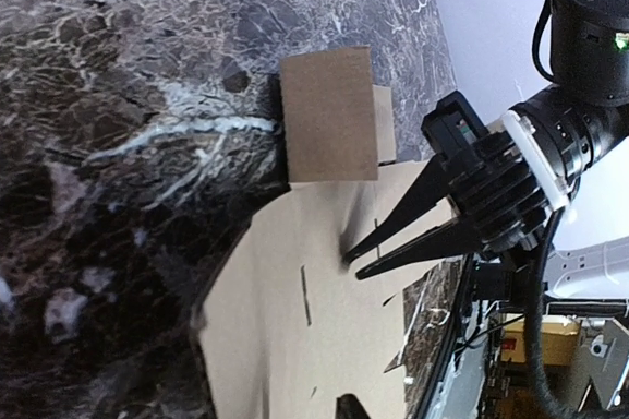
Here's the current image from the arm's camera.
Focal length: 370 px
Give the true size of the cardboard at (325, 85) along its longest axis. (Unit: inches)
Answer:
2.2 inches.
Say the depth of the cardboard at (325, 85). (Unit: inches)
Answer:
6.1 inches.
